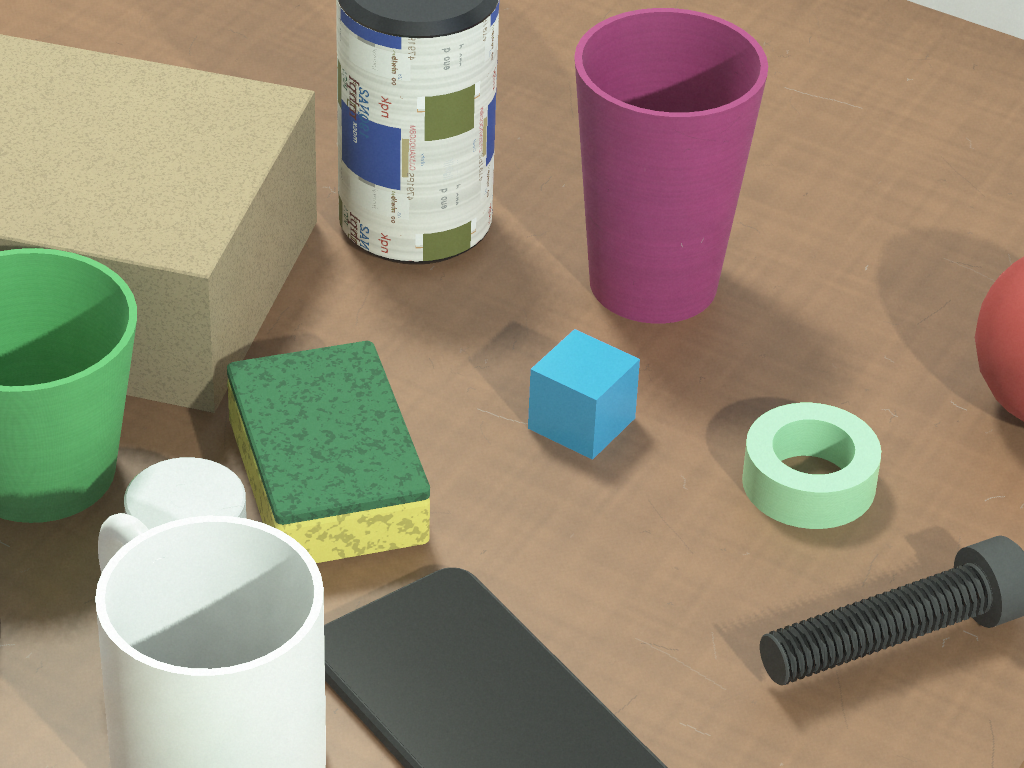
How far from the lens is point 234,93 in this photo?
1173mm

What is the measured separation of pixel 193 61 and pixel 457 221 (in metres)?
0.194

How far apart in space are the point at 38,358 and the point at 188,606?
0.163m

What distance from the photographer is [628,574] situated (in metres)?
1.063

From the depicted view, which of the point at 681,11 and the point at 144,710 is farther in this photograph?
the point at 681,11

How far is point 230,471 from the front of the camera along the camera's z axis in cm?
105.4

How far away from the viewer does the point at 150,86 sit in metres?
1.175

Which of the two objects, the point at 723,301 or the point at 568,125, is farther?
the point at 568,125

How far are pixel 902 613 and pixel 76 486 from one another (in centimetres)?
31.1

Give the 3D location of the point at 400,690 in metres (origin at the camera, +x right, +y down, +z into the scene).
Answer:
(-0.039, 0.108, 1.003)

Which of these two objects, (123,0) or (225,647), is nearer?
(225,647)

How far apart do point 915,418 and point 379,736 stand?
27.6 cm

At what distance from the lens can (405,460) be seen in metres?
1.064

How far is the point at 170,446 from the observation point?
111.0cm

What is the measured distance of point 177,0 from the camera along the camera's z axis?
1.352 meters

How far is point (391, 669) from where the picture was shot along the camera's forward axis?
101.1 centimetres

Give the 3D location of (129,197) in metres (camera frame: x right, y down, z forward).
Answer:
(-0.151, -0.073, 1.117)

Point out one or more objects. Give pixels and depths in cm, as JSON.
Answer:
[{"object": "sponge", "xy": [329, 451], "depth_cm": 106.6}, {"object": "can", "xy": [416, 125], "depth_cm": 115.1}]
